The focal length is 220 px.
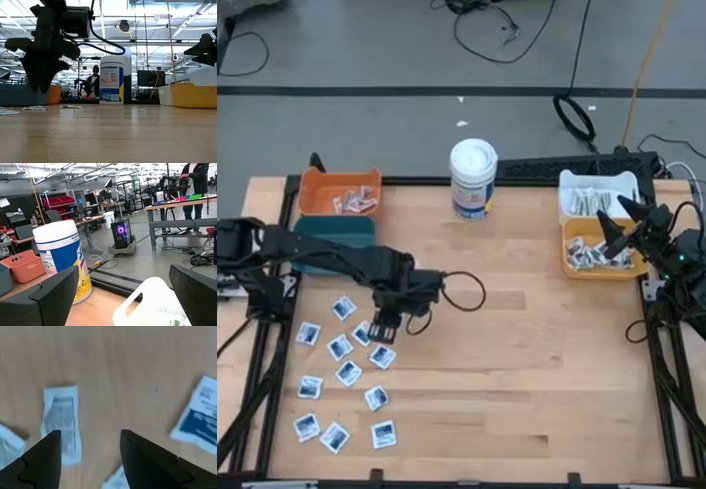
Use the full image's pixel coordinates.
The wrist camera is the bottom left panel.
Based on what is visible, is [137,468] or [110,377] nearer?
[137,468]

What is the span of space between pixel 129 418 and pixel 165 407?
1.02 inches

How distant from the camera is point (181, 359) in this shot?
0.144m

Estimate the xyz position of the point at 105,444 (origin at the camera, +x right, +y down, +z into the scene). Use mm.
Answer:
(-2, 27, 159)

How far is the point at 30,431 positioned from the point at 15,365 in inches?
1.84

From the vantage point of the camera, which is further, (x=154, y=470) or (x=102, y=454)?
(x=102, y=454)

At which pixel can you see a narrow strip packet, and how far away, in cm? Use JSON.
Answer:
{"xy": [62, 422], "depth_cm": 14.4}

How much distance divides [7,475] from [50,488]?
0.79 inches

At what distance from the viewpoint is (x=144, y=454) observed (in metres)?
0.081

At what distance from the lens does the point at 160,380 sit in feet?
0.482

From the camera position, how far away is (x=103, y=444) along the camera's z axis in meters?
0.159

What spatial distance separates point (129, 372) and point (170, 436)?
60 millimetres

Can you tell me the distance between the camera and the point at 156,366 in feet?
0.467

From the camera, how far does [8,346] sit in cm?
11.7

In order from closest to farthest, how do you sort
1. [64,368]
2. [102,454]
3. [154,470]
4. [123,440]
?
[154,470] → [123,440] → [64,368] → [102,454]

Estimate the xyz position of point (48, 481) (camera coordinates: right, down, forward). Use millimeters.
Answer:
(-20, 25, 72)

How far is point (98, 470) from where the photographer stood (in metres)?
0.168

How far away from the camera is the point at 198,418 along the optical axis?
165 millimetres
